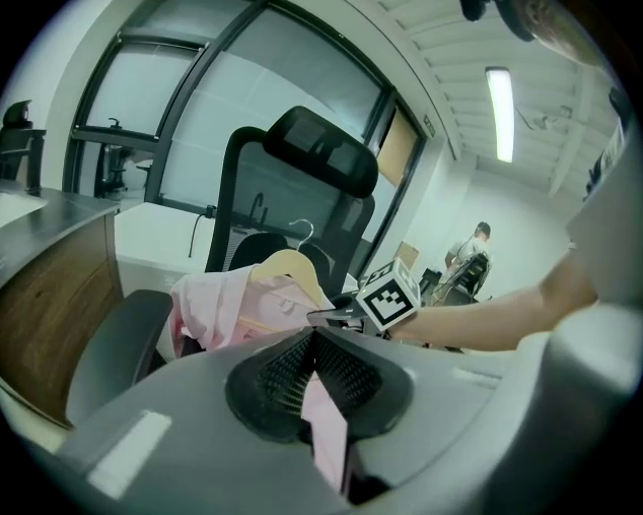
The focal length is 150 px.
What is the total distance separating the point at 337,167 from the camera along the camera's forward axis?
43.3cm

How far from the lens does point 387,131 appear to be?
1368mm

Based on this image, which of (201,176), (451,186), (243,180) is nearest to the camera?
(243,180)

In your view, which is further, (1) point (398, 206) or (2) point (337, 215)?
(1) point (398, 206)

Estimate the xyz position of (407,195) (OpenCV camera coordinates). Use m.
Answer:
(1.196, -0.856, 1.889)

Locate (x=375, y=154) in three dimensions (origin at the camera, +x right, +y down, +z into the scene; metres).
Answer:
(0.606, -1.128, 1.451)

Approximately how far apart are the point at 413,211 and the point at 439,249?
0.858 metres

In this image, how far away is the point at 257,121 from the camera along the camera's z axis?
0.872m

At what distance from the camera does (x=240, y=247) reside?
0.380 m

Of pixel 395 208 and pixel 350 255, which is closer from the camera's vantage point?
pixel 350 255

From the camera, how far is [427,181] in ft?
5.523

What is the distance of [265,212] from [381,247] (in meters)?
2.002

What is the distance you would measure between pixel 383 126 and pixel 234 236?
1.922 m

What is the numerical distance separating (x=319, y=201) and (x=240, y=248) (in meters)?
0.276

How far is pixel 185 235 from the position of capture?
2.826 feet

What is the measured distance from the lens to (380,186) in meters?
1.715

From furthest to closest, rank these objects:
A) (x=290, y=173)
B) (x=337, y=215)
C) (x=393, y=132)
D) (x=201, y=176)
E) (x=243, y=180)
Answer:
(x=393, y=132) → (x=201, y=176) → (x=337, y=215) → (x=290, y=173) → (x=243, y=180)

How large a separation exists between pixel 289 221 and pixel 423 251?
2.505 meters

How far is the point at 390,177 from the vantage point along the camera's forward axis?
1.716 metres

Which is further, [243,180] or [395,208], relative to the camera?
[395,208]

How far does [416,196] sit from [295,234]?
2.049 meters

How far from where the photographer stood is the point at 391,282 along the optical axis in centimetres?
19.0

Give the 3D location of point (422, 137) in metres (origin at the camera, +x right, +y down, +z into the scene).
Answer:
(1.471, -1.717, 1.637)
